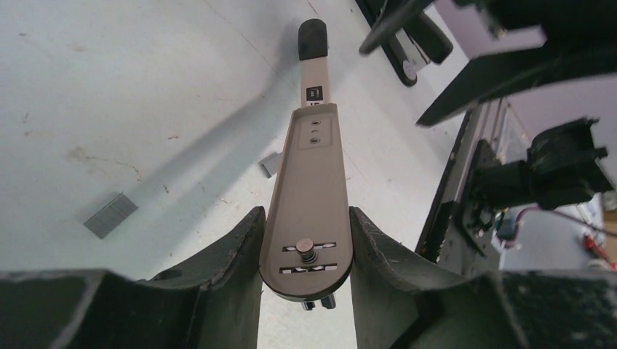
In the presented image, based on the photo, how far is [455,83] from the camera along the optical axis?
0.24 m

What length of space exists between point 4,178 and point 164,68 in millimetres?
115

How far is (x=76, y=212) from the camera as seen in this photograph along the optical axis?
0.562 feet

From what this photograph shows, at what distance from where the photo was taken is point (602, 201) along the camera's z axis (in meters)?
0.94

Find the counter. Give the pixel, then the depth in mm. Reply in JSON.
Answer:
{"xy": [110, 87], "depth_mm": 199}

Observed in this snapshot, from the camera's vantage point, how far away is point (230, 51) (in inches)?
10.44

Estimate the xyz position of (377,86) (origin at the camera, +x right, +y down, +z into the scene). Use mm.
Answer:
(83, -111, 386)

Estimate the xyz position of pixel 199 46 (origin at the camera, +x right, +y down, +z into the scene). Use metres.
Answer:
(-0.088, -0.103, 0.248)

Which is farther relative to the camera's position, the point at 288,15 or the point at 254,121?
the point at 288,15

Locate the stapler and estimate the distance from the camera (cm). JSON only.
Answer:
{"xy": [311, 167], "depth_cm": 16.5}

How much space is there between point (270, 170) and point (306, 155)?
0.277ft

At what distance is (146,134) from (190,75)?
60 mm

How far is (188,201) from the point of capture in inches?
8.27

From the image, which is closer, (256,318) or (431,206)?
(256,318)

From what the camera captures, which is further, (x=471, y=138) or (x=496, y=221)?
(x=471, y=138)

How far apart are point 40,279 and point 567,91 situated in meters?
0.80

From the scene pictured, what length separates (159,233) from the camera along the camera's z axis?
0.19 meters

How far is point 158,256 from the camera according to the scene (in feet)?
0.62

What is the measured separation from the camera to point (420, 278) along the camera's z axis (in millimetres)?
65
